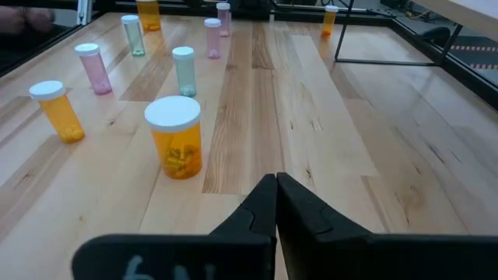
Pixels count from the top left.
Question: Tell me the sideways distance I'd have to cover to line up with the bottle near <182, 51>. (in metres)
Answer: Left: 0.098 m.

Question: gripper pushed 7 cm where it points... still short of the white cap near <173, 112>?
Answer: Yes.

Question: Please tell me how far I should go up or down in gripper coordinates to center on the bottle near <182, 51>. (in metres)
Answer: Up: 0.050 m.

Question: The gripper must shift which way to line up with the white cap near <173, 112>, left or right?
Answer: Left.

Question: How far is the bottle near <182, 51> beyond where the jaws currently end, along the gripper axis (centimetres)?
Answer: About 23.4 cm.

